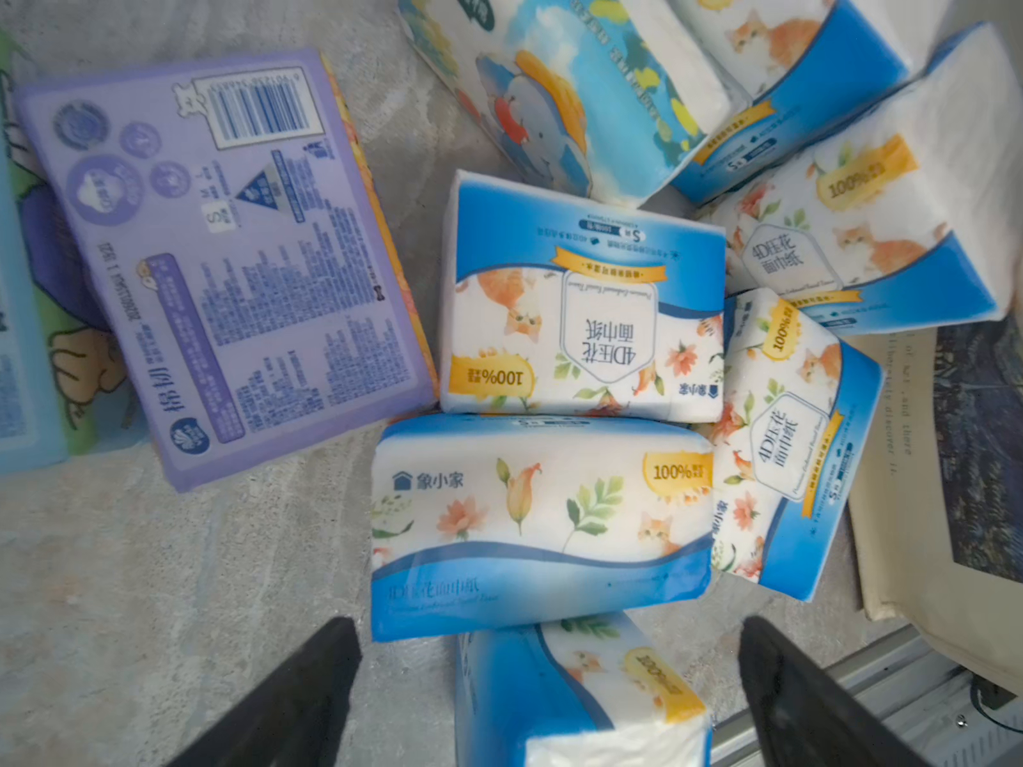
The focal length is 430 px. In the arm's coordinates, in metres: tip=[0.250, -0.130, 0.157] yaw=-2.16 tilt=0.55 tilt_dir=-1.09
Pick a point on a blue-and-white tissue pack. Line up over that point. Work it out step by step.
Blue-and-white tissue pack: at (539, 518)
Spot straight below the gripper: (505, 547)
Error right in the image ≈ 0.012 m
Error up in the image ≈ 0.008 m
Image right, in the arm's axes = (cos(yaw), sin(yaw)) = (cos(-2.16), sin(-2.16)) = (-0.556, -0.831)
Image up, in the arm's axes = (-sin(yaw), cos(yaw)) = (0.831, -0.556)
Move = error right · image right + error up · image up = 0.012 · (-0.556, -0.831) + 0.008 · (0.831, -0.556) = (0.000, -0.014) m
Goal = tip + move = (0.250, -0.130) + (0.000, -0.014) = (0.250, -0.144) m
Distance to move = √(0.000² + (-0.014)²) = 0.014 m
Lined up before moving (within 0.02 m)? 0.014 < 0.02, so yes
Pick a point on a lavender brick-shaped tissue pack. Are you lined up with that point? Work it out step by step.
Lavender brick-shaped tissue pack: at (203, 161)
Spot straight below the gripper: (505, 547)
Error right in the image ≈ -0.100 m
Error up in the image ≈ 0.127 m
Image right, in the arm's axes = (cos(yaw), sin(yaw)) = (cos(-2.16), sin(-2.16)) = (-0.556, -0.831)
Image up, in the arm's axes = (-sin(yaw), cos(yaw)) = (0.831, -0.556)
Move = error right · image right + error up · image up = -0.100 · (-0.556, -0.831) + 0.127 · (0.831, -0.556) = (0.161, 0.012) m
Goal = tip + move = (0.250, -0.130) + (0.161, 0.012) = (0.411, -0.118) m
Distance to move = √(0.161² + 0.012²) = 0.161 m
Lined up (within 0.02 m)? 0.161 ≥ 0.02, so no
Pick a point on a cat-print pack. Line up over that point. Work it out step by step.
Cat-print pack: at (582, 289)
Spot straight below the gripper: (505, 547)
Error right in the image ≈ 0.037 m
Error up in the image ≈ 0.089 m
Image right, in the arm's axes = (cos(yaw), sin(yaw)) = (cos(-2.16), sin(-2.16)) = (-0.556, -0.831)
Image up, in the arm's axes = (-sin(yaw), cos(yaw)) = (0.831, -0.556)
Move = error right · image right + error up · image up = 0.037 · (-0.556, -0.831) + 0.089 · (0.831, -0.556) = (0.053, -0.080) m
Goal = tip + move = (0.250, -0.130) + (0.053, -0.080) = (0.303, -0.210) m
Distance to move = √(0.053² + (-0.080)²) = 0.096 m
Lined up before moving (within 0.02 m)? 0.096 ≥ 0.02, so no
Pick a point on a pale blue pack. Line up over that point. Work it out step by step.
Pale blue pack: at (816, 57)
Spot straight below the gripper: (505, 547)
Error right in the image ≈ 0.114 m
Error up in the image ≈ 0.165 m
Image right, in the arm's axes = (cos(yaw), sin(yaw)) = (cos(-2.16), sin(-2.16)) = (-0.556, -0.831)
Image up, in the arm's axes = (-sin(yaw), cos(yaw)) = (0.831, -0.556)
Move = error right · image right + error up · image up = 0.114 · (-0.556, -0.831) + 0.165 · (0.831, -0.556) = (0.074, -0.186) m
Goal = tip + move = (0.250, -0.130) + (0.074, -0.186) = (0.324, -0.316) m
Distance to move = √(0.074² + (-0.186)²) = 0.200 m
Lined up before moving (within 0.02 m)? 0.200 ≥ 0.02, so no
